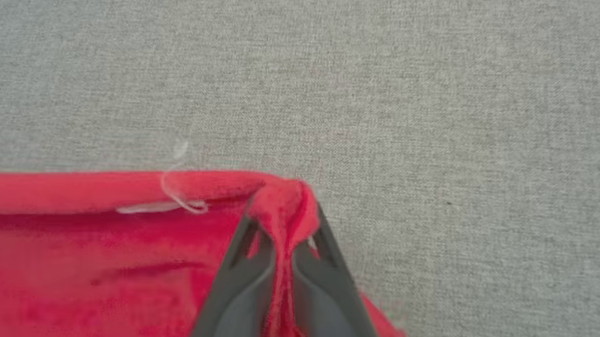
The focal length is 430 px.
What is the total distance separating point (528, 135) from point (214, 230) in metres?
0.13

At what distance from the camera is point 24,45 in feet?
0.76

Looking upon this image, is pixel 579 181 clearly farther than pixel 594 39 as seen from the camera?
No

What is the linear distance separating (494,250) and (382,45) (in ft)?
0.32

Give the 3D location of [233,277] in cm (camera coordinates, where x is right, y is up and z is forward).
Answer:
(-1.2, -2.0, 7.9)

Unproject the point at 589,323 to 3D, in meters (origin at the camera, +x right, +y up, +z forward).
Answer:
(0.094, -0.051, 0.146)

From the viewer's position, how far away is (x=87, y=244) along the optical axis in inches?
6.83

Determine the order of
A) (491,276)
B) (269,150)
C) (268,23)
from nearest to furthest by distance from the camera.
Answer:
(491,276), (269,150), (268,23)

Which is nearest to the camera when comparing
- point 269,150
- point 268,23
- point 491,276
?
point 491,276

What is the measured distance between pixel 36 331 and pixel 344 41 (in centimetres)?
18.3

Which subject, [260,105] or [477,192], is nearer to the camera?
[477,192]

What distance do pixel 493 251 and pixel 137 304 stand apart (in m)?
0.13

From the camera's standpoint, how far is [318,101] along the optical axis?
7.46 inches

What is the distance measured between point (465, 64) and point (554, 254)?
84 mm

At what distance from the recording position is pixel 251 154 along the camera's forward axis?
0.604 ft

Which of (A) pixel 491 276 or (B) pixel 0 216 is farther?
(B) pixel 0 216

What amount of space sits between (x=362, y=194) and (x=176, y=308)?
0.08m

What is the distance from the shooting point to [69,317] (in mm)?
166

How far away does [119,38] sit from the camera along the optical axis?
0.22 meters

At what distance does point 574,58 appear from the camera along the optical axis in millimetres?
184

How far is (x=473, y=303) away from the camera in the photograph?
152mm

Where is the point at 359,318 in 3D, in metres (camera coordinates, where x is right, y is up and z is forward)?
(0.009, -0.024, 0.071)

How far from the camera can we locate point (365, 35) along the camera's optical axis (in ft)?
0.66
